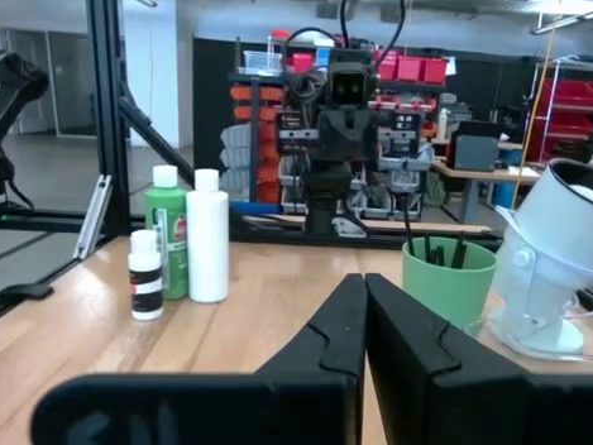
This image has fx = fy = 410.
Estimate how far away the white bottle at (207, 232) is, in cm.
50.6
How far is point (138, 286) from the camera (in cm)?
44.6
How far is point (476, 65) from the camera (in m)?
4.396
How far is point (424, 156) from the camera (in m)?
2.221
